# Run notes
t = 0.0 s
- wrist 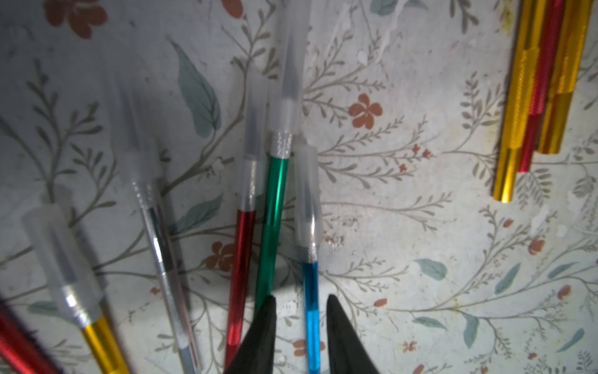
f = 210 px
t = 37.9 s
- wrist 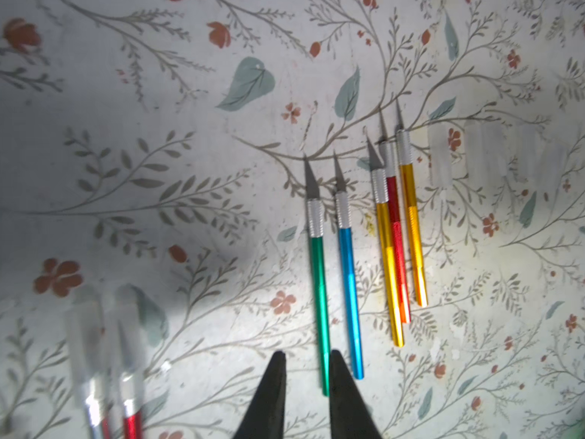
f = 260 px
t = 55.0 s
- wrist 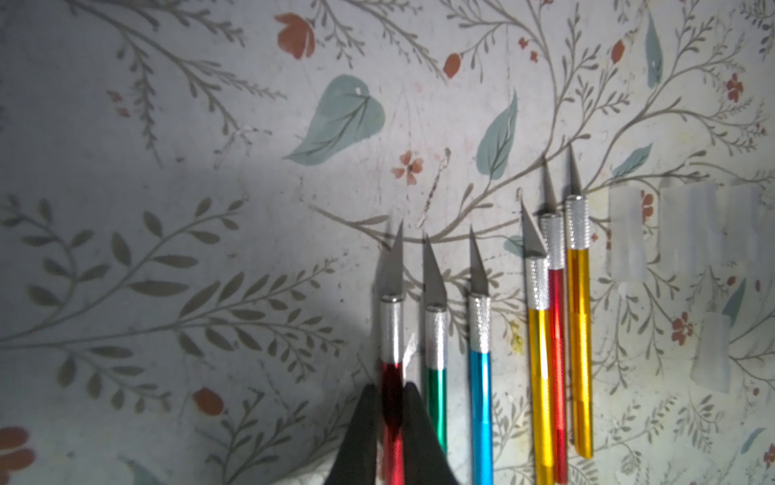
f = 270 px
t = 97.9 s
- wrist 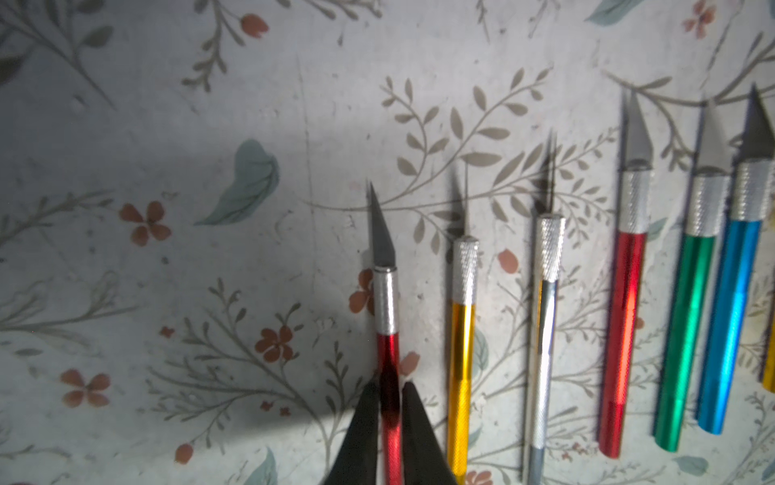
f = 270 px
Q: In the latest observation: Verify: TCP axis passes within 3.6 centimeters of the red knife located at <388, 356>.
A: yes
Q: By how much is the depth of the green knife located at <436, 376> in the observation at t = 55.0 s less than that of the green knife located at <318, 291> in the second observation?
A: 5.0 centimeters
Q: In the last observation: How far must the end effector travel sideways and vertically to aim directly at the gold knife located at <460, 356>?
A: right by 2.5 centimeters, up by 1.4 centimeters
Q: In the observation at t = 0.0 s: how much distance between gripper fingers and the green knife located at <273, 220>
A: about 4.0 centimeters
